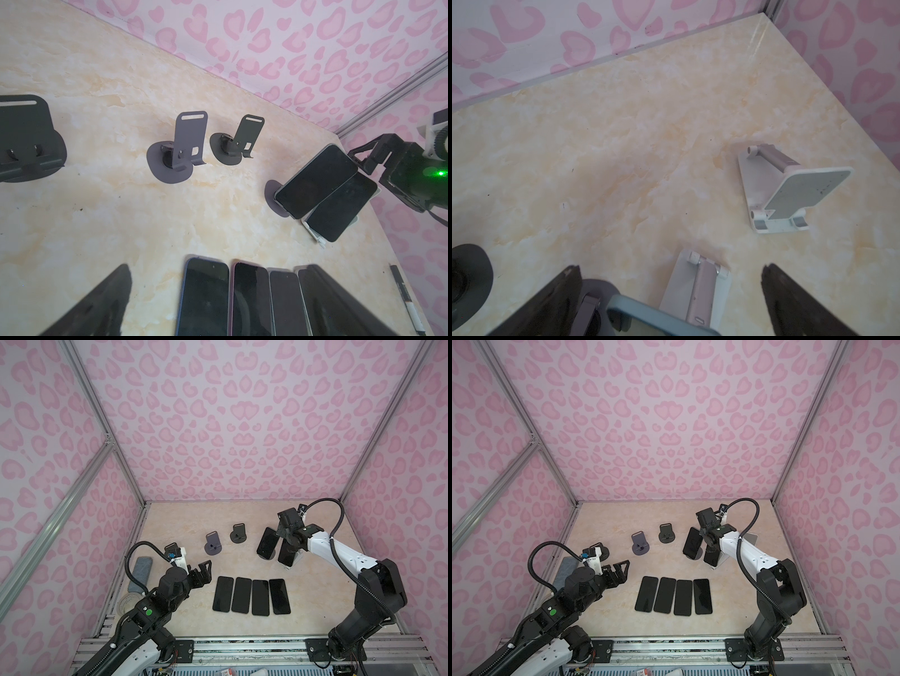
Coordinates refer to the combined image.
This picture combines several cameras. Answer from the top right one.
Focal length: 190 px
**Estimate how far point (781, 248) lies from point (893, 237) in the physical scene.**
~152 mm

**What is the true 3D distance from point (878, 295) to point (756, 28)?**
About 440 mm apart.

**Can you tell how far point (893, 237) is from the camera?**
254 mm or so.

